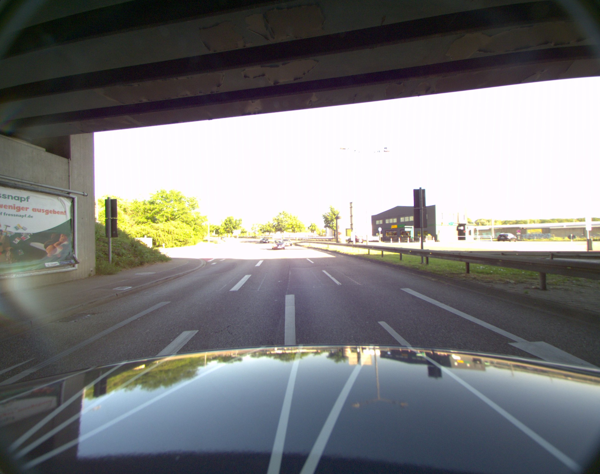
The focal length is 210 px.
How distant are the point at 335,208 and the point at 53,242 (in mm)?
51284

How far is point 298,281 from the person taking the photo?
26.3 ft

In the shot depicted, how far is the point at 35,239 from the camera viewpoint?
6619 mm

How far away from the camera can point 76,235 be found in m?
7.92

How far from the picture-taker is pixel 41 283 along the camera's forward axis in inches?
270

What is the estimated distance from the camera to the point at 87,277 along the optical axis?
8278 millimetres

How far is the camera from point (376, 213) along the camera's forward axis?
5531 centimetres

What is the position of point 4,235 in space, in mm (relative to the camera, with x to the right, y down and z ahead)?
(-8374, -114, 5943)

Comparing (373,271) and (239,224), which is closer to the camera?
(373,271)

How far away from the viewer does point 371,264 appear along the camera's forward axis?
38.8 ft

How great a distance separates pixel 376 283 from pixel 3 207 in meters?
11.3

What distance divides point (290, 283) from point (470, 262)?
18.9 feet

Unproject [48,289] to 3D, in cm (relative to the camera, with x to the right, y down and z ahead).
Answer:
(-827, 165, 690)

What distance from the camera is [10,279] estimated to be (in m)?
6.01

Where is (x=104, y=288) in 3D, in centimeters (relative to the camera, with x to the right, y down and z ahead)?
(-668, 167, 717)

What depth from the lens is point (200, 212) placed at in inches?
2301

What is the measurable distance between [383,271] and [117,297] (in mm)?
9753

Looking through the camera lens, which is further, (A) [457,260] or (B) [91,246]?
(B) [91,246]

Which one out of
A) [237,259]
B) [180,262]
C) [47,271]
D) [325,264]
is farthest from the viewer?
[237,259]

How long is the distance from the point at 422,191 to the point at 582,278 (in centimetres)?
662

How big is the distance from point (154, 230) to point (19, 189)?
40118 mm

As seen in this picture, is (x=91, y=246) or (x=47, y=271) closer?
(x=47, y=271)

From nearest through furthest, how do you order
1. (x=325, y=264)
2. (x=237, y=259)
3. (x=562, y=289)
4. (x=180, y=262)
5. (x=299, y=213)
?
1. (x=562, y=289)
2. (x=325, y=264)
3. (x=180, y=262)
4. (x=237, y=259)
5. (x=299, y=213)
